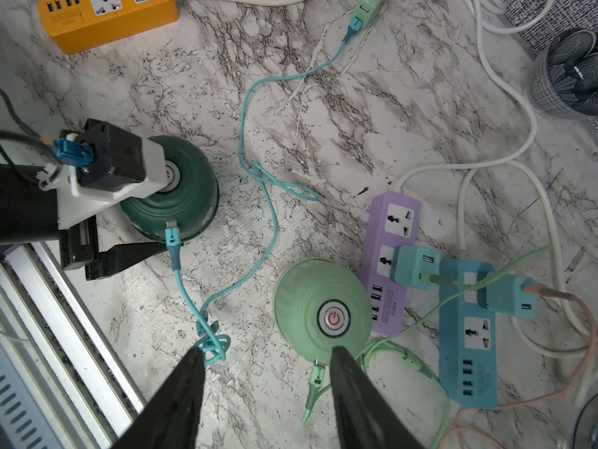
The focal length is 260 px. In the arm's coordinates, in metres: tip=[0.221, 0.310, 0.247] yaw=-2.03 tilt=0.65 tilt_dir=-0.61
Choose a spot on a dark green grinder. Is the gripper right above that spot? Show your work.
Dark green grinder: at (195, 184)
Going straight down, the gripper lands at: (248, 296)
Error right in the picture ~ -0.052 m
Error up in the picture ~ 0.098 m
Picture right, in the arm's axes = (cos(yaw), sin(yaw)) = (cos(-2.03), sin(-2.03)) = (-0.443, -0.896)
Picture up, in the arm's axes = (-sin(yaw), cos(yaw)) = (0.896, -0.443)
Move = error right * picture right + error up * picture up = -0.052 * (-0.443, -0.896) + 0.098 * (0.896, -0.443) = (0.111, 0.003) m
New position = tip + move = (0.221, 0.310) + (0.111, 0.003) = (0.332, 0.313) m
Distance to move = sqrt(0.111**2 + 0.003**2) = 0.111 m
Lined up (within 0.02 m)? 0.111 >= 0.02, so no
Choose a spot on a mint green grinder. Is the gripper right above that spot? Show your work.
Mint green grinder: at (308, 289)
Going straight down, the gripper lands at: (248, 296)
Error right in the picture ~ 0.047 m
Error up in the picture ~ 0.015 m
Picture right, in the arm's axes = (cos(yaw), sin(yaw)) = (cos(-2.03), sin(-2.03)) = (-0.443, -0.896)
Picture up, in the arm's axes = (-sin(yaw), cos(yaw)) = (0.896, -0.443)
Move = error right * picture right + error up * picture up = 0.047 * (-0.443, -0.896) + 0.015 * (0.896, -0.443) = (-0.007, -0.049) m
New position = tip + move = (0.221, 0.310) + (-0.007, -0.049) = (0.214, 0.261) m
Distance to move = sqrt((-0.007)**2 + (-0.049)**2) = 0.049 m
Lined up (within 0.02 m)? 0.049 >= 0.02, so no
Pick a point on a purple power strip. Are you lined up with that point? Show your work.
Purple power strip: at (390, 240)
Going straight down, the gripper lands at: (248, 296)
Error right in the picture ~ 0.172 m
Error up in the picture ~ 0.065 m
Picture right, in the arm's axes = (cos(yaw), sin(yaw)) = (cos(-2.03), sin(-2.03)) = (-0.443, -0.896)
Picture up, in the arm's axes = (-sin(yaw), cos(yaw)) = (0.896, -0.443)
Move = error right * picture right + error up * picture up = 0.172 * (-0.443, -0.896) + 0.065 * (0.896, -0.443) = (-0.018, -0.183) m
New position = tip + move = (0.221, 0.310) + (-0.018, -0.183) = (0.203, 0.127) m
Distance to move = sqrt((-0.018)**2 + (-0.183)**2) = 0.184 m
Lined up (within 0.02 m)? 0.184 >= 0.02, so no
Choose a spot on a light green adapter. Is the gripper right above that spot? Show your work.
Light green adapter: at (369, 6)
Going straight down, the gripper lands at: (248, 296)
Error right in the picture ~ 0.155 m
Error up in the picture ~ 0.360 m
Picture right, in the arm's axes = (cos(yaw), sin(yaw)) = (cos(-2.03), sin(-2.03)) = (-0.443, -0.896)
Picture up, in the arm's axes = (-sin(yaw), cos(yaw)) = (0.896, -0.443)
Move = error right * picture right + error up * picture up = 0.155 * (-0.443, -0.896) + 0.360 * (0.896, -0.443) = (0.254, -0.298) m
New position = tip + move = (0.221, 0.310) + (0.254, -0.298) = (0.475, 0.012) m
Distance to move = sqrt(0.254**2 + (-0.298)**2) = 0.392 m
Lined up (within 0.02 m)? 0.392 >= 0.02, so no
